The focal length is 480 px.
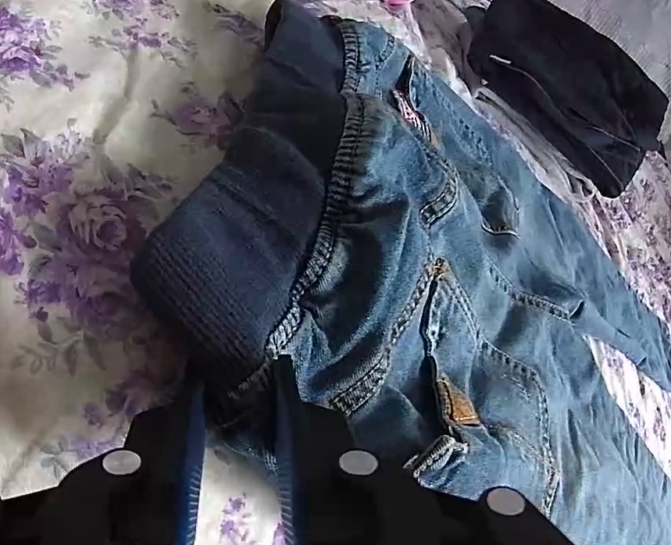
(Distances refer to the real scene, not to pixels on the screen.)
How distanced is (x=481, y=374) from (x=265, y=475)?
0.398ft

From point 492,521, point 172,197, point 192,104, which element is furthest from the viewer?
point 192,104

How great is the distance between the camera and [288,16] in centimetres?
22.9

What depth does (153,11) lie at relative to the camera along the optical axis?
0.703ft

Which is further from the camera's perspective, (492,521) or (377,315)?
(377,315)

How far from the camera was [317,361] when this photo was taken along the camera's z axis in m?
0.135

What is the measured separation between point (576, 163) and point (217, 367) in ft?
1.796

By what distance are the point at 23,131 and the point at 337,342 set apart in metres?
0.120

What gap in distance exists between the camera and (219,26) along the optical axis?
0.803 feet

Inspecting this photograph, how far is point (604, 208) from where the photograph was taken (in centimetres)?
70.6

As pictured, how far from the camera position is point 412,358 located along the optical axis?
181mm

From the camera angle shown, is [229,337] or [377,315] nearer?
[229,337]

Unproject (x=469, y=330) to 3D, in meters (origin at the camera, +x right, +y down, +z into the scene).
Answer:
(0.063, 0.027, 0.215)

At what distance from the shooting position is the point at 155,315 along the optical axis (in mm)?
130

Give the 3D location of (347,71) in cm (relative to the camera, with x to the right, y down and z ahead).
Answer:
(1.0, -10.4, 23.5)

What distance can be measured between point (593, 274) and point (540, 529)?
0.418m

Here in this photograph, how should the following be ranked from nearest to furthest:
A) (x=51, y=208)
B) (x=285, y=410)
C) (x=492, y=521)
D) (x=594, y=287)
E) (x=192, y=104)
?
(x=492, y=521), (x=285, y=410), (x=51, y=208), (x=192, y=104), (x=594, y=287)

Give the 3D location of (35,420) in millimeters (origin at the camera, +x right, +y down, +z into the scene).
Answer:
(-70, 37, 95)

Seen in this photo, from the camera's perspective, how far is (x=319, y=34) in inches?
9.35

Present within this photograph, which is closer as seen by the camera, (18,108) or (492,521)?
(492,521)

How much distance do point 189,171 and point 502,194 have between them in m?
0.240

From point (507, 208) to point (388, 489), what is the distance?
0.286 m

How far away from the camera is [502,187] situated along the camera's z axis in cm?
34.1
